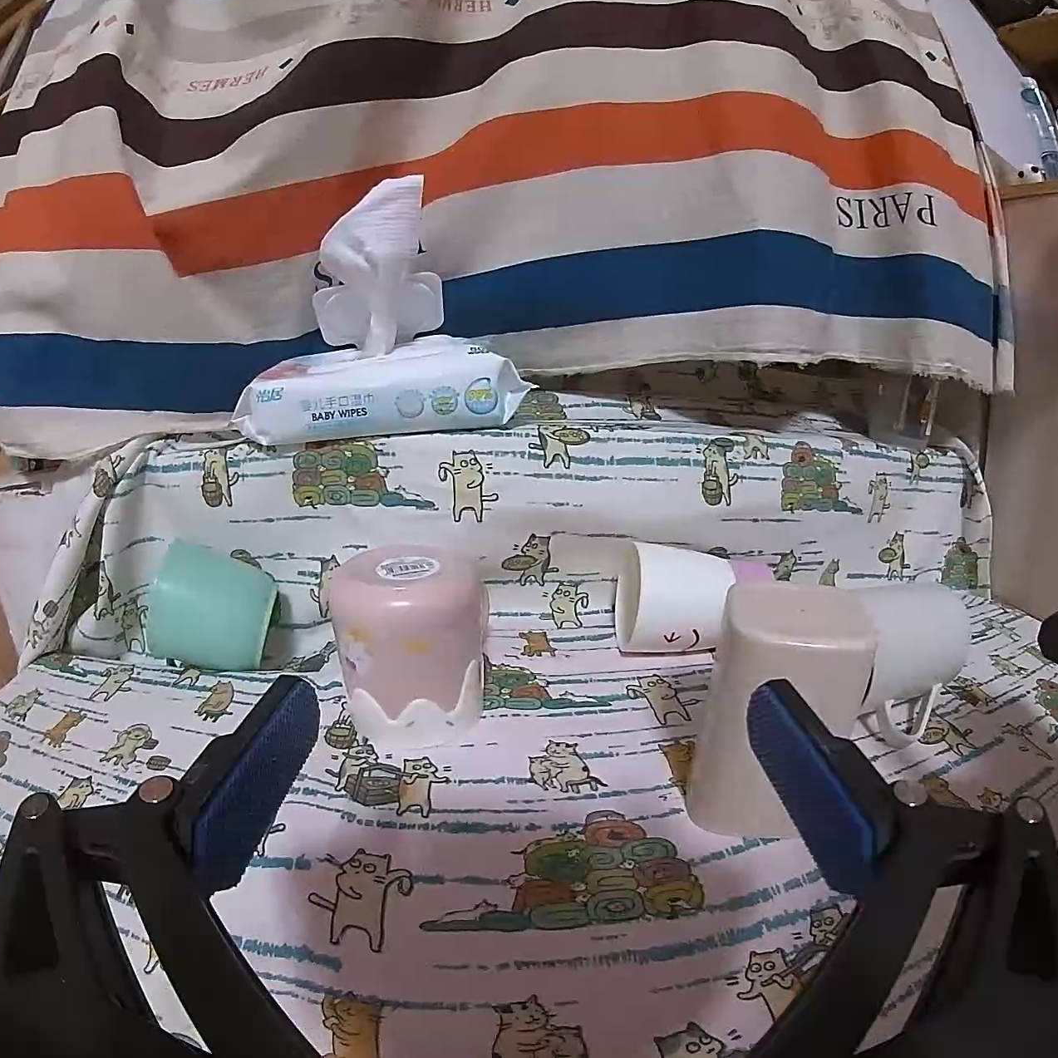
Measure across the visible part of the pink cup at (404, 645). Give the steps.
Actual size ~ 7.7 cm
Endpoints: (338, 654), (484, 635)
Size in pixels = sqrt((484 - 338)**2 + (654 - 635)**2) = 147 px
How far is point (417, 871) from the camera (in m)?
0.174
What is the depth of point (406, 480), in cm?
36.0
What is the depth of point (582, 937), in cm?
14.4
